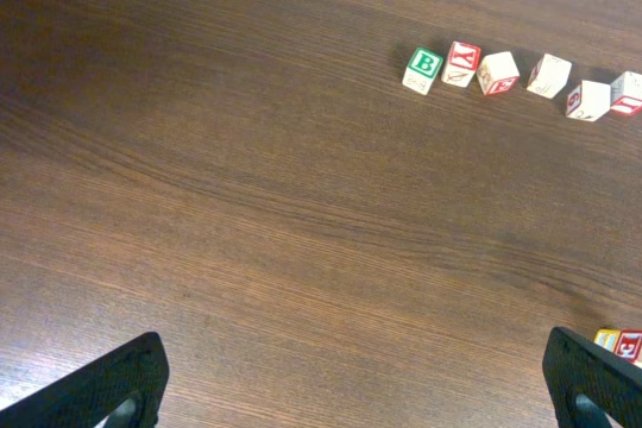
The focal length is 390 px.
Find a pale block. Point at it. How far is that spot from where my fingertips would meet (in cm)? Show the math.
Where the fingertips would meet: pixel (354, 351), depth ≈ 9.5 cm
Pale block: pixel (549, 76), depth ≈ 40.6 cm
Ahead = object depth − fingertip depth = 40.6 − 9.5 = 31.1 cm
Right of the fingertips ≈ 20.3 cm
Down from the fingertips ≈ -18.0 cm
Total distance = √(ahead² + right² + down²) = √(31.1² + 20.3² + (-18.0)²) = 41.3 cm
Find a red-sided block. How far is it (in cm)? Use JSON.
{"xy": [631, 337], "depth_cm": 32.8}
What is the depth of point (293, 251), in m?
0.376
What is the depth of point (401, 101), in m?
0.422
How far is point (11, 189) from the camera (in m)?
0.376
